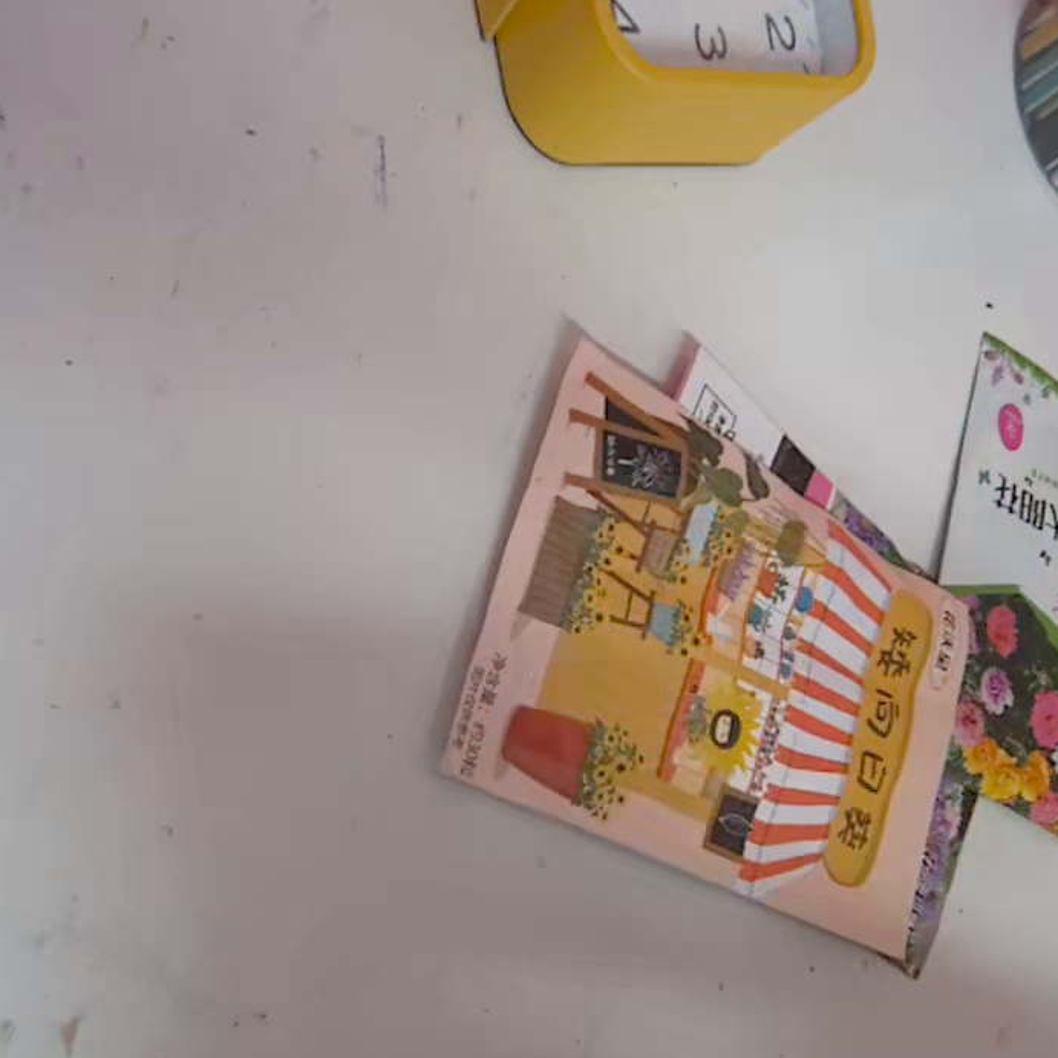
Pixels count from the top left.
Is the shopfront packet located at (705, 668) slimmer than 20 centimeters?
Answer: yes
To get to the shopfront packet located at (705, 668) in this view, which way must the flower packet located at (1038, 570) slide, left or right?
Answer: left
